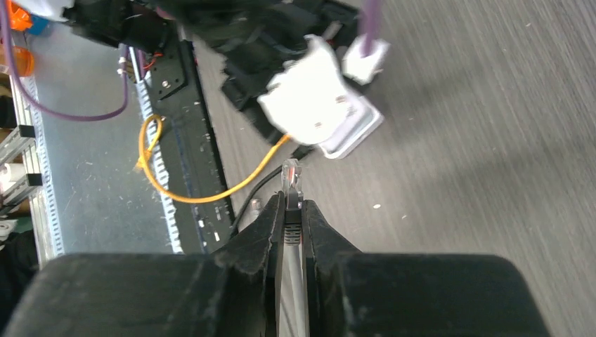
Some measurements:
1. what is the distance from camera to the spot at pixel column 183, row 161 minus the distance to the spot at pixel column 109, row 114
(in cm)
-7.9
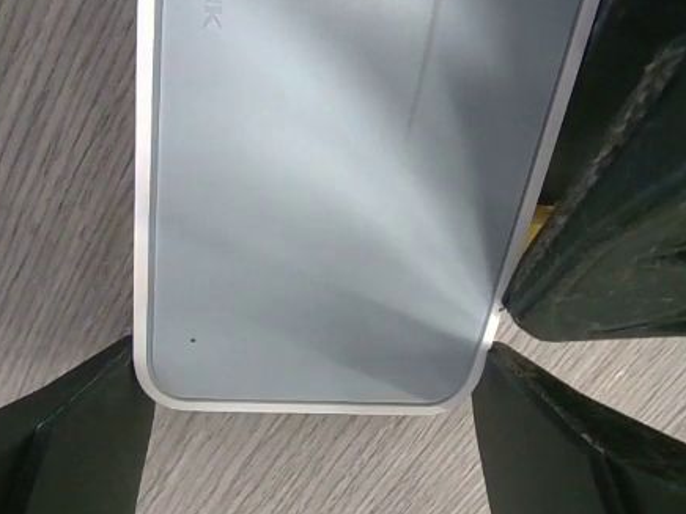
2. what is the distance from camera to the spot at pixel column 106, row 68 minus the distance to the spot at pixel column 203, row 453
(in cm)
-4.8
